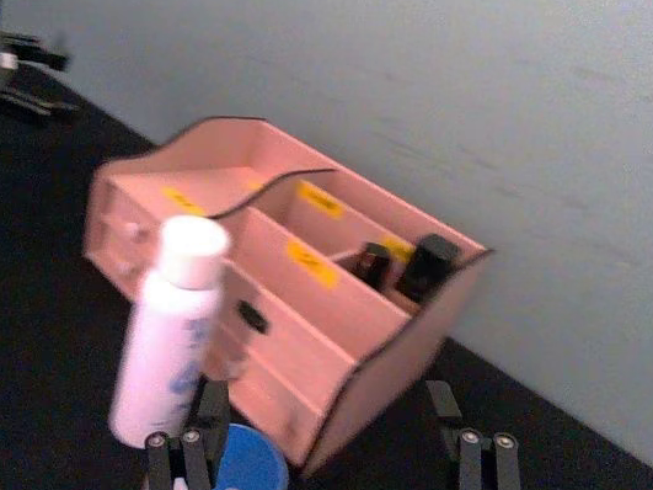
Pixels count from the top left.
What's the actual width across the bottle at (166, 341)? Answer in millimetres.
45 millimetres.
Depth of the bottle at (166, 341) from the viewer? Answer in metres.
0.253 metres.
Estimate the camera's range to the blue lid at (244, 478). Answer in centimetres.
24.1 centimetres.
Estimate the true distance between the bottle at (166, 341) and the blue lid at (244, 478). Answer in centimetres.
7.9 centimetres.
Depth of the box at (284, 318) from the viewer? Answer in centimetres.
31.3 centimetres.
